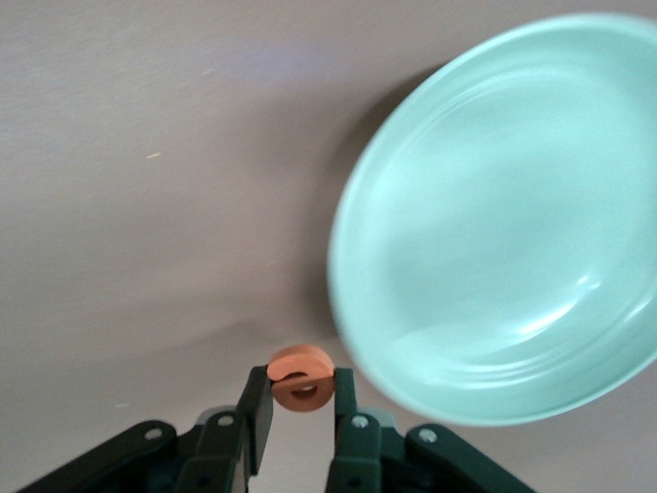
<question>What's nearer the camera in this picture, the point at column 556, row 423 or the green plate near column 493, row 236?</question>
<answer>the green plate near column 493, row 236</answer>
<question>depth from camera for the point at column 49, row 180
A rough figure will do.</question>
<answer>approx. 18 cm</answer>
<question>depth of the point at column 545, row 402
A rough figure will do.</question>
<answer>approx. 23 cm</answer>
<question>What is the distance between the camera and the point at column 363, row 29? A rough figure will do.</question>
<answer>approx. 17 cm</answer>
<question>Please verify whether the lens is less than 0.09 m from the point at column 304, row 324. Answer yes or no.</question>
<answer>no</answer>
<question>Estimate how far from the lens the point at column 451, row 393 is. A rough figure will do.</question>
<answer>approx. 22 cm</answer>
